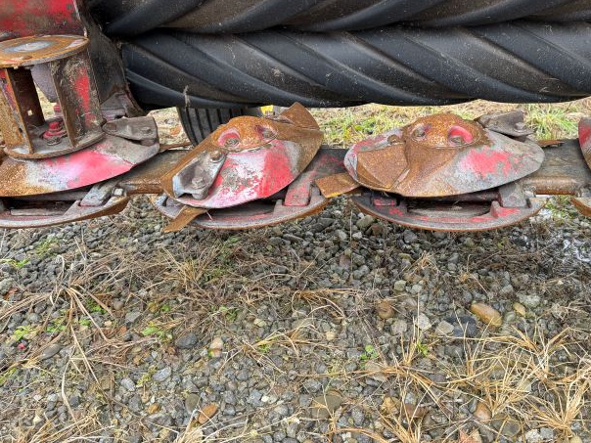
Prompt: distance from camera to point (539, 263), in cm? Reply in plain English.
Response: I'd say 252 cm.

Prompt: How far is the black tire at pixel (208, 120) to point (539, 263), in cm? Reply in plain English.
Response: It comes to 111 cm.

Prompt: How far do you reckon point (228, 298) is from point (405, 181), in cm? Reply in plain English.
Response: ~75 cm

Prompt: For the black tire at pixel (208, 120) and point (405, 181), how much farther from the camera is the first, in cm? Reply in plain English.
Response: I'd say 88 cm.

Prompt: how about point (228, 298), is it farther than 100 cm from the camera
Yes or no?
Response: Yes

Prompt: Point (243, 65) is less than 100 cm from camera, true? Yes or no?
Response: No

